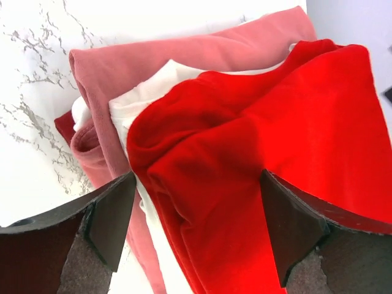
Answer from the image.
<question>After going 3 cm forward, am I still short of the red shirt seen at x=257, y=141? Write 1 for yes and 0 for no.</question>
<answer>0</answer>
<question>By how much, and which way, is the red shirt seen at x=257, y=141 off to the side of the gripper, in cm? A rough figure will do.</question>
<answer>right by 4</answer>
